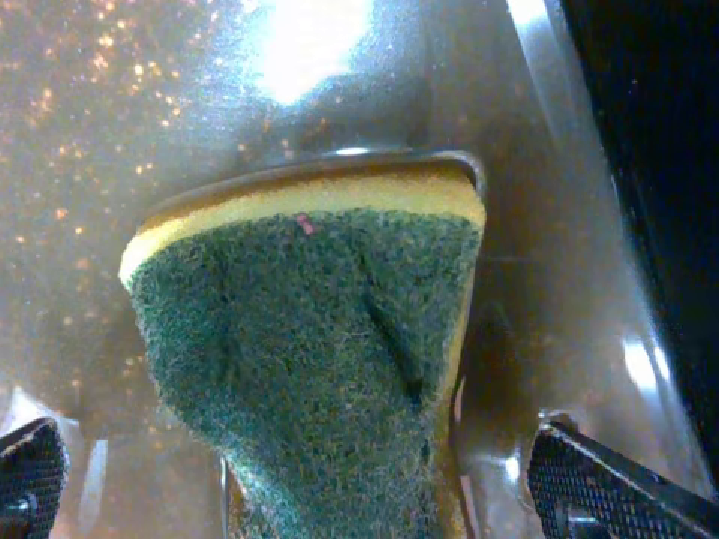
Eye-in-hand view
For a straight-on approach to the green-faced yellow sponge at (300, 345), what lateral and vertical repositioning does the gripper need first? Round it. Answer in a sentence.
That's 0.00 m right and 0.03 m up.
